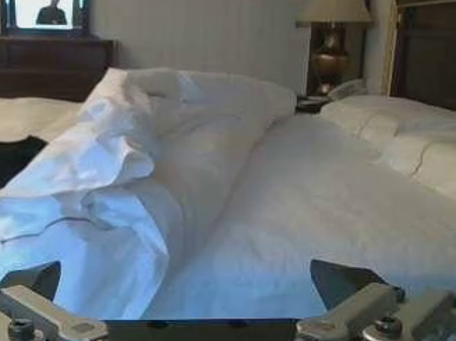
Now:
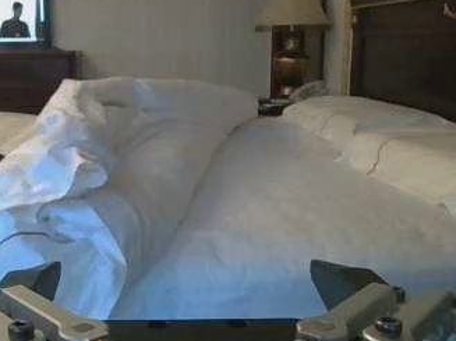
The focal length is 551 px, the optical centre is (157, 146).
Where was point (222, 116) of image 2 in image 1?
[261, 111]
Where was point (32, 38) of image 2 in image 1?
[69, 25]
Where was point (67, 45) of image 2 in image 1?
[105, 33]
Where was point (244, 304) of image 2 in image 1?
[282, 301]
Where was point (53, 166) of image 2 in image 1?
[101, 154]
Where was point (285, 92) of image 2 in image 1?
[323, 90]
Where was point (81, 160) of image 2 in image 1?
[129, 149]
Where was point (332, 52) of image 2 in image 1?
[374, 51]
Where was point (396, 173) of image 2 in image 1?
[440, 177]
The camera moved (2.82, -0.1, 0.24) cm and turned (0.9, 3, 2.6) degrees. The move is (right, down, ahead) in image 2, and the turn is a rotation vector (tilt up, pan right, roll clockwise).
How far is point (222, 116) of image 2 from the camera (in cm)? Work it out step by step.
Match in image 1: (261, 111)
Lens distortion: small
Without the rotation = (261, 111) rotated by (-0.9, -3, -2.6) degrees = (230, 116)
Shift in x = 230 - 222 = 8 px, too small to triangulate
Depth ≈ 187.4 cm
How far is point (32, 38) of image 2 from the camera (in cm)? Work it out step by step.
Match in image 1: (69, 25)
Lens distortion: small
Without the rotation = (69, 25) rotated by (-0.9, -3, -2.6) degrees = (34, 38)
Shift in x = 34 - 32 = 2 px, too small to triangulate
Depth ≈ 429.0 cm
